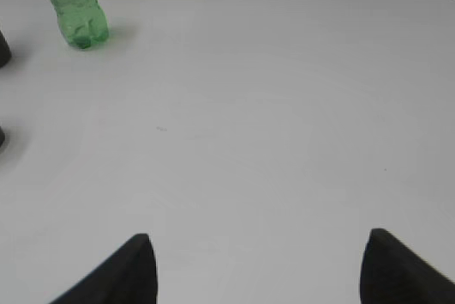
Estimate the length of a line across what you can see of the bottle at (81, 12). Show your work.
Real span ≈ 5.1 cm
Edge pixels: (59, 21), (99, 6)
Apparent span = sqrt((99 - 59)^2 + (21 - 6)^2) = 43 px
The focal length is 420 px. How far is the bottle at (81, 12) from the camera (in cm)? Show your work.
Depth = focal length * real span / apparent span = 420 * 5.1 / 43 = 49.8 cm
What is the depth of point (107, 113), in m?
0.481
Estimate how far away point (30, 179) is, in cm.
42.6
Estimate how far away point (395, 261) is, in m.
0.100
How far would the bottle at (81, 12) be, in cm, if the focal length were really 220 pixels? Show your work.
Depth = focal length * real span / apparent span = 220 * 5.1 / 43 = 26.1 cm
